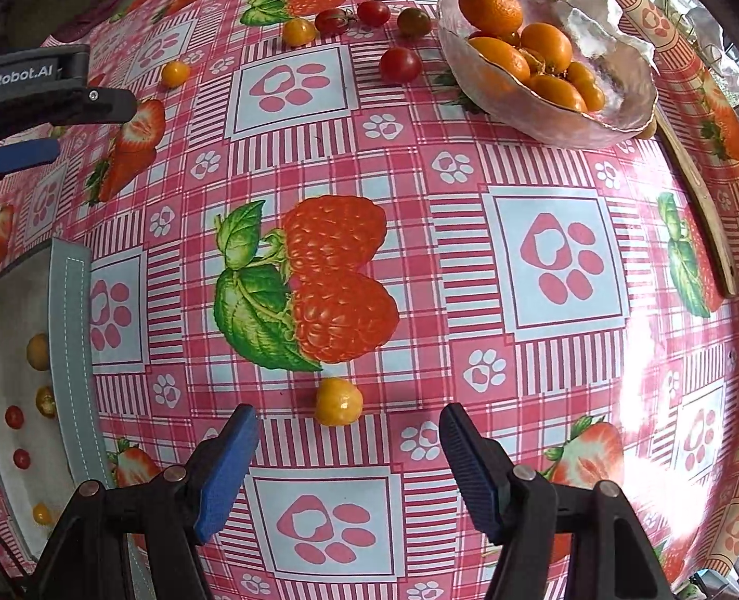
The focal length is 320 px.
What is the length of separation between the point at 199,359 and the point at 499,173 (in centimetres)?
17.2

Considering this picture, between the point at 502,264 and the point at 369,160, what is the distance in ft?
0.26

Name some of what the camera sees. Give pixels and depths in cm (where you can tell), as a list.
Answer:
- grey tray [70,337]
- loose yellow cherry tomato [338,402]: 11.6 cm
- long wooden stick [695,181]
- red tomato [14,417]

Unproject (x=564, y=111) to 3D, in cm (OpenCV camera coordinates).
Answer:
(7.7, -7.5, 9.2)

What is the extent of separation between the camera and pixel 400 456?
0.417ft

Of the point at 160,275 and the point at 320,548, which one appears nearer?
the point at 320,548

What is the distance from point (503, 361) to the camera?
12.9 cm

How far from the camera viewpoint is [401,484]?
0.12 meters

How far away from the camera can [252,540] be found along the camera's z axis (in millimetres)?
125

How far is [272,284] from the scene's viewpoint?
14.0 cm

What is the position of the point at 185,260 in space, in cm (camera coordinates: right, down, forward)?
(-9.4, -2.2, 14.5)

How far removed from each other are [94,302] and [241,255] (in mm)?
113

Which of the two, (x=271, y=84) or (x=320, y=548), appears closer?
(x=320, y=548)

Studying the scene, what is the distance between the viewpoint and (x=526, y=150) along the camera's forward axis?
0.461 ft

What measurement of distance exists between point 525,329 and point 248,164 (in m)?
0.16

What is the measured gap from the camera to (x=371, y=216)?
14.1 centimetres

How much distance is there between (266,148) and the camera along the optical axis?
149 millimetres
